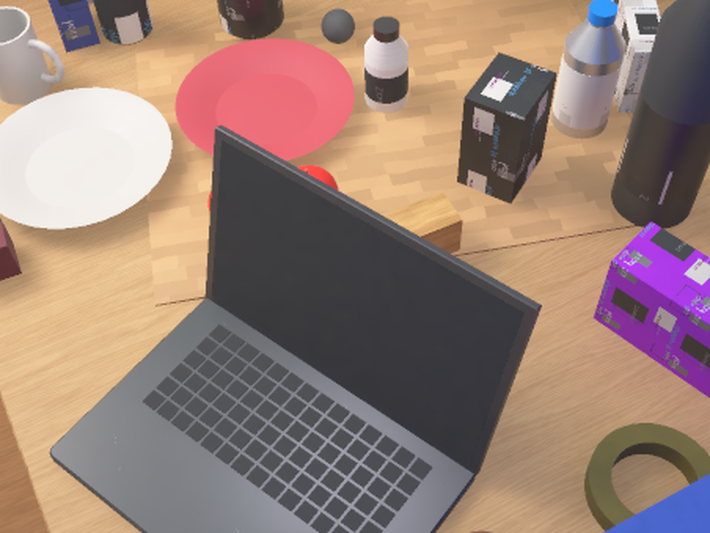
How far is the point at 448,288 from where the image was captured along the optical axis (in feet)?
2.525

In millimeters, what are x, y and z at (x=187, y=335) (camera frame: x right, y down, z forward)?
(-169, 70, 953)

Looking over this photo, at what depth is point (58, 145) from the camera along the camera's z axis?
112.9 cm

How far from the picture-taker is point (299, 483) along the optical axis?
33.53 inches

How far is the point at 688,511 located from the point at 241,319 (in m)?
0.667

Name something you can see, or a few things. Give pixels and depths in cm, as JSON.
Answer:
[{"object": "laptop", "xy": [307, 404], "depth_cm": 90.1}, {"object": "bottle", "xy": [589, 73], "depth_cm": 103.7}]

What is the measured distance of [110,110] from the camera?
114.9 centimetres

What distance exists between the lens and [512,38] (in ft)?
4.018

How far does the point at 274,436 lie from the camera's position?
88.1cm

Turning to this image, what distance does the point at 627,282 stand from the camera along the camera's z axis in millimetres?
891

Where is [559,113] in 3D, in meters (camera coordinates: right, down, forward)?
(0.237, -0.176, 1.105)

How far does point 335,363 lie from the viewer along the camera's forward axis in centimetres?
90.2
